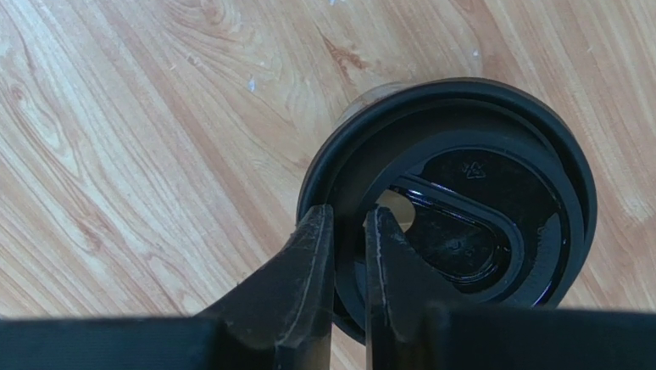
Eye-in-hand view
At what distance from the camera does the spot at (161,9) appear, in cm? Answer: around 23.6 centimeters
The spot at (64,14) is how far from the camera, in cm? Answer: around 23.2 centimeters
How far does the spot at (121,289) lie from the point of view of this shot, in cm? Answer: around 26.8 centimeters
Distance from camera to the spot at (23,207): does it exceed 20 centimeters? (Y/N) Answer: Y
